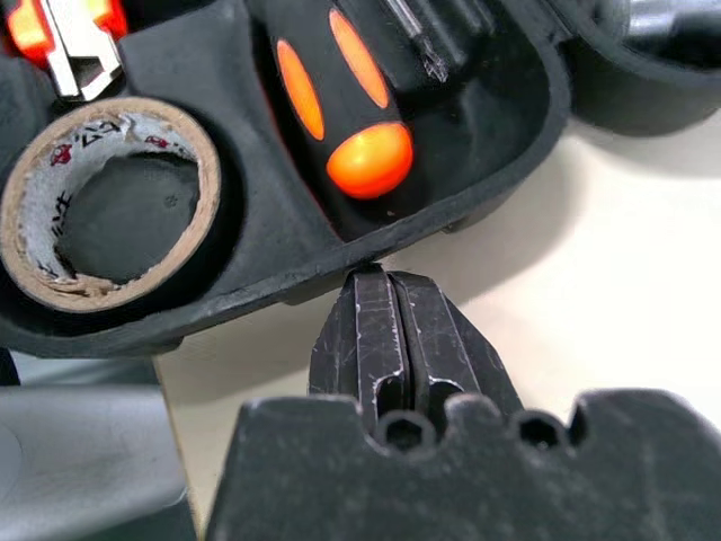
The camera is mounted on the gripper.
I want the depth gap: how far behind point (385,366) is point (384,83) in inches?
2.2

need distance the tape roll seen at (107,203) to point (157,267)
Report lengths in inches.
1.1

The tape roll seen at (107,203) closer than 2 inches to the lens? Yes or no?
No.

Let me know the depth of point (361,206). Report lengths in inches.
4.9

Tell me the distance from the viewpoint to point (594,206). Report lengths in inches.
5.1

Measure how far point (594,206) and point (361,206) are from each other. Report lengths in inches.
2.6

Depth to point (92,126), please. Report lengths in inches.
4.7

